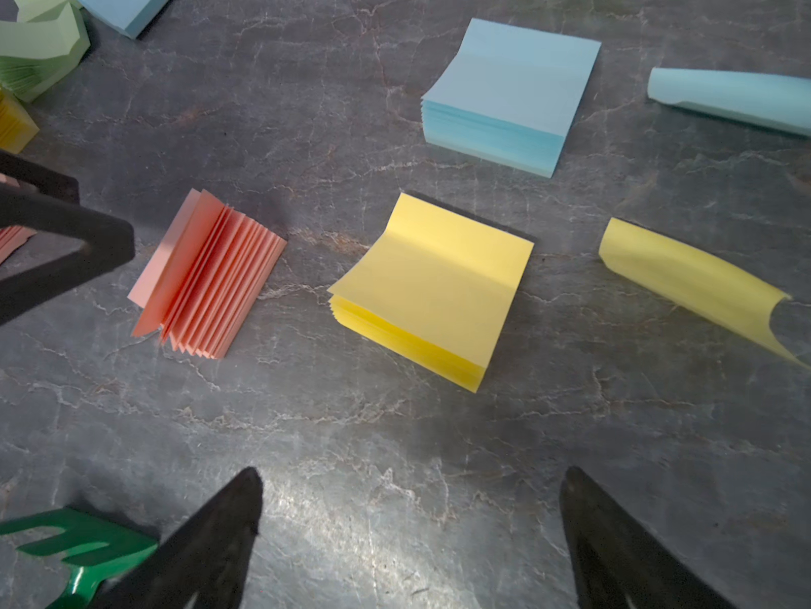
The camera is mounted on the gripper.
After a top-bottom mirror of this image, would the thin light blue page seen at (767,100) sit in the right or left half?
right
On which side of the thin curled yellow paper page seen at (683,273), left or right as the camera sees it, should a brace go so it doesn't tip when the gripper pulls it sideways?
left
